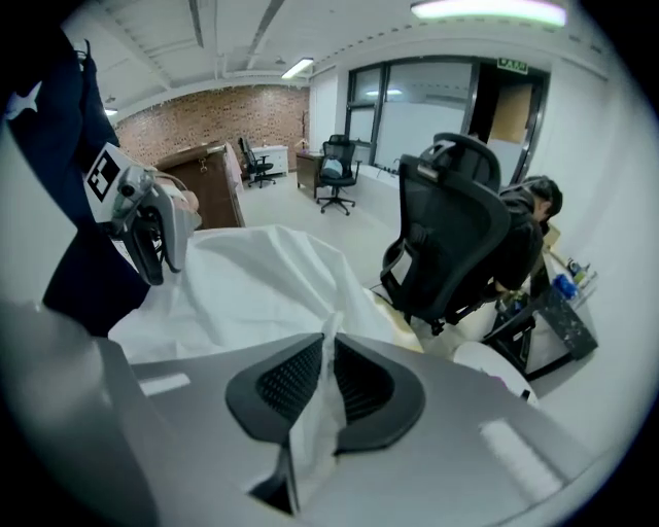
**Depth reading at the surface at <440, 267> in cm? No need to be exact. Spell it out.**
Fifty-three centimetres

**Find the depth of the surface at <324, 139>. Report lengths in cm. No need to be exact. Spell it out.**
Three hundred twenty-three centimetres

**Which is the closer of the two, the surface at <265, 135> or the surface at <384, 243>?**
The surface at <384, 243>

